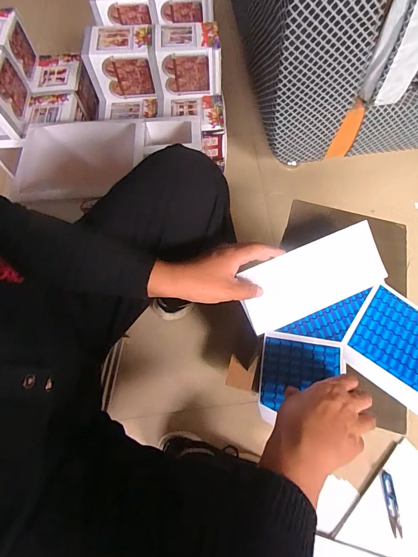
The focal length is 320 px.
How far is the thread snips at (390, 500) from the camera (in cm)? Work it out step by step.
Edges: (384, 470), (399, 538)
True size ≈ 14.1 cm
Size in the image = √((399 − 384)² + (538 − 470)²) = 70 px
Depth = focal length × true size ÷ size in the image = 320 × 14.1 ÷ 70 = 64.5 cm
